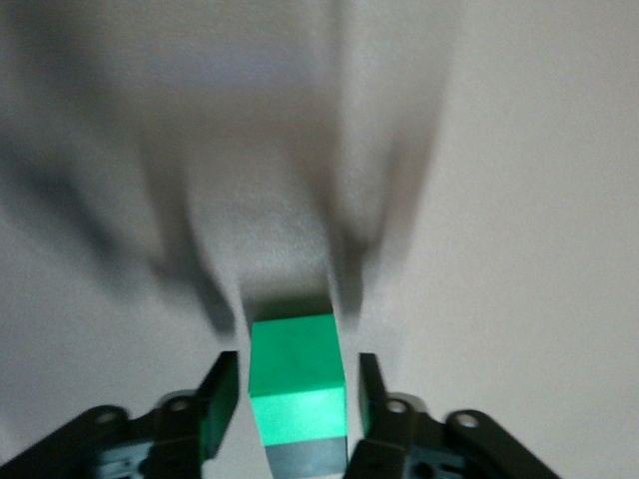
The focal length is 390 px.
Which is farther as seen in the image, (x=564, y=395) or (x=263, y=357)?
(x=564, y=395)

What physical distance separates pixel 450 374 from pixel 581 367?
6.8 centimetres

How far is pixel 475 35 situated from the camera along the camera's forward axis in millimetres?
110

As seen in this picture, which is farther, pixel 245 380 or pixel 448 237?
pixel 245 380

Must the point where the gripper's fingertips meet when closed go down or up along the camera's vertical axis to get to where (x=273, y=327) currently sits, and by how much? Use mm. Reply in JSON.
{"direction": "up", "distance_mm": 30}

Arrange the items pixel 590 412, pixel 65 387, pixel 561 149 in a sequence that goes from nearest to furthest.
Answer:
pixel 561 149
pixel 65 387
pixel 590 412

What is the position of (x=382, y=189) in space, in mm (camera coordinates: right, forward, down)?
(21, 133, -19)

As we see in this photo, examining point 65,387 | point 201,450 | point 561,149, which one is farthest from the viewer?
point 65,387

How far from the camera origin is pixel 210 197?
131 mm

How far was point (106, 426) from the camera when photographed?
0.342 feet

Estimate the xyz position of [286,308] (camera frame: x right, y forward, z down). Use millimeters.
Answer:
(-15, 158, 27)

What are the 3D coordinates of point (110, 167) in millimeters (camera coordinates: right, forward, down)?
(-68, 123, -25)

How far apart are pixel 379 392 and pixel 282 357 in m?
0.036

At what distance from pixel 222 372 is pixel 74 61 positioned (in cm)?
10.8

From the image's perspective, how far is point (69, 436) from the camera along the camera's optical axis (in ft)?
0.331

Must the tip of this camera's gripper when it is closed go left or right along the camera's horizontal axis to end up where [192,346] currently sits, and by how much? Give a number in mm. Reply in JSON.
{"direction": "left", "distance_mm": 46}

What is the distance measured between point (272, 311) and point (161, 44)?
101 millimetres

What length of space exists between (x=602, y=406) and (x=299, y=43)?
0.791 ft

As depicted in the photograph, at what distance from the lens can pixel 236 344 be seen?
0.167 metres

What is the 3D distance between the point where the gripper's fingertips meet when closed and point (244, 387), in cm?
3.1

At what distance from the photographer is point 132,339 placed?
161 millimetres

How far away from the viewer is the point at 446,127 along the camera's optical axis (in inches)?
4.84

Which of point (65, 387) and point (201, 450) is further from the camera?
point (65, 387)

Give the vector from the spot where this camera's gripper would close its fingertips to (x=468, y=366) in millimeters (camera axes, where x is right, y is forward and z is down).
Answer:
(80, 20, -3)

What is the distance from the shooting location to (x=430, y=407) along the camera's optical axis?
201mm

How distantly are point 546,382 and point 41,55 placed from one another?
245 millimetres

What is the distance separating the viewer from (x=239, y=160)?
0.125m
